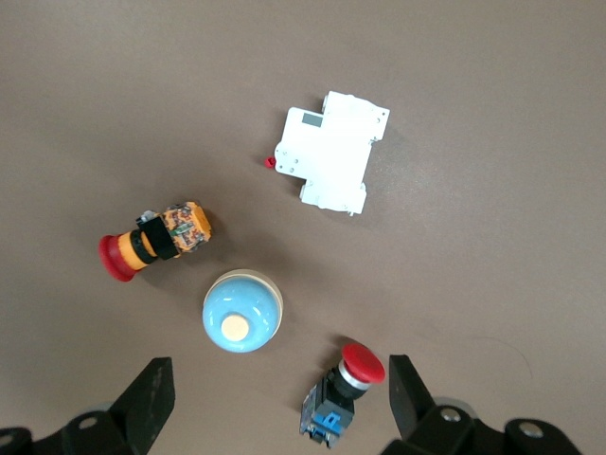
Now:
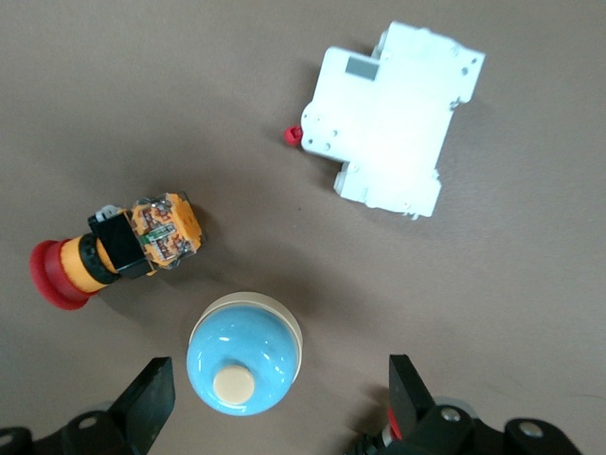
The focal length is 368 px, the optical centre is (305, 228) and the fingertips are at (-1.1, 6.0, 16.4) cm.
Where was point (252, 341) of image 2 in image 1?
[247, 300]
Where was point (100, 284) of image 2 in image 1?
[144, 264]
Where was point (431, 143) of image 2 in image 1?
[358, 166]
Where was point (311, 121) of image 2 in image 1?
[280, 154]
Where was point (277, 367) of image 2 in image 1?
[265, 319]
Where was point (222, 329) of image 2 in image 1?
[226, 293]
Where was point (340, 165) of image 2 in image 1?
[304, 179]
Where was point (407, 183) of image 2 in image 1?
[344, 192]
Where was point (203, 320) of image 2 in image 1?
[213, 288]
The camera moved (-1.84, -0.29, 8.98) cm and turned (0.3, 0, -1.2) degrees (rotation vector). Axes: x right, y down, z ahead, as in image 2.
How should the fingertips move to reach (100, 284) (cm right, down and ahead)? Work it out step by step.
Same point in image 1: (144, 264)
Lens distortion: small
With the camera's turn undone = (144, 264) rotated by (-0.3, 0, 1.2) degrees = (143, 263)
Shift in x = 143 - 100 = 43 px
Pixels from centre = 143 - 305 = -162 px
Depth = (focal length * move right - pixels from centre * move ahead) / shift = (368 * (-1.84) - (-162) * 8.98) / 43 = (-677.12 - (-1454.76)) / 43 = 777.64 / 43 = 18.1 cm
Right of the camera = (x - centre x) * depth / focal length = (100 - 305) * 18.1 / 368 = -10.1 cm
Down from the camera = (y - centre y) * depth / focal length = (284 - 228) * 18.1 / 368 = 2.8 cm
From the fingertips = (right, down, depth) - fingertips = (-10.1, 2.8, 18.1) - (-1.1, 6.0, 16.4) = (-9.0, -3.2, 1.7) cm
Would closing now pinch that exact spot? no
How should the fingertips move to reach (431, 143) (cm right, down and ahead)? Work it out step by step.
Same point in image 1: (358, 166)
Lens distortion: small
With the camera's turn undone = (358, 166) rotated by (-0.3, 0, 1.2) degrees = (359, 169)
Shift in x = 359 - 431 = -72 px
Pixels from centre = 359 - 305 = 54 px
Depth = (focal length * move right - pixels from centre * move ahead) / shift = (368 * (-1.84) - 54 * 8.98) / (-72) = (-677.12 - 484.92) / (-72) = -1162.04 / (-72) = 16.1 cm
Right of the camera = (x - centre x) * depth / focal length = (431 - 305) * 16.1 / 368 = 5.5 cm
Down from the camera = (y - centre y) * depth / focal length = (143 - 228) * 16.1 / 368 = -3.7 cm
From the fingertips = (right, down, depth) - fingertips = (5.5, -3.7, 16.1) - (-1.1, 6.0, 16.4) = (6.6, -9.7, -0.3) cm
Would closing now pinch that exact spot? no
